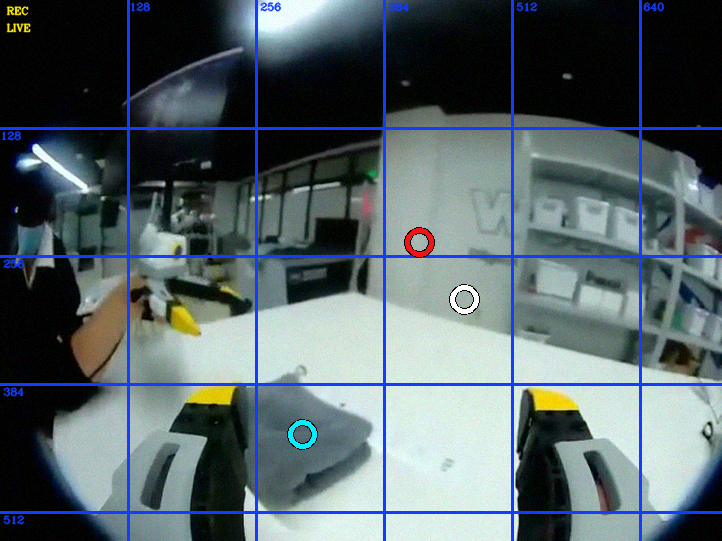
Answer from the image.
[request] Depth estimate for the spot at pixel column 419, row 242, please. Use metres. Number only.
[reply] 2.61
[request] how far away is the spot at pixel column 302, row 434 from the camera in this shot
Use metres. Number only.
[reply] 0.25
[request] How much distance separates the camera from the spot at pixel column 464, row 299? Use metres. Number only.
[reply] 2.44
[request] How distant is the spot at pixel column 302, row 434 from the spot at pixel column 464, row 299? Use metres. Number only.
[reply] 2.43
